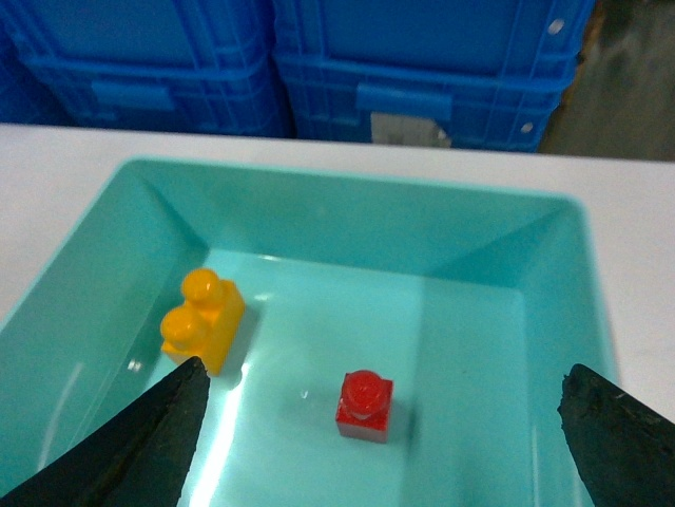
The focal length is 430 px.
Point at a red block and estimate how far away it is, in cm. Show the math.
Position in the image: (364, 406)
Edges: (339, 400), (389, 409)
Size in the image = √((389 − 339)² + (409 − 400)²) = 51 px
True size ≈ 3.1 cm
Distance = focal length × true size ÷ size in the image = 430 × 3.1 ÷ 51 = 26.1 cm
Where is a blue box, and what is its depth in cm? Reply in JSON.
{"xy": [528, 39], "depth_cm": 38.8}
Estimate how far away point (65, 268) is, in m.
0.265
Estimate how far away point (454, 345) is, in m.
0.310
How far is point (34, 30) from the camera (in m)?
0.479
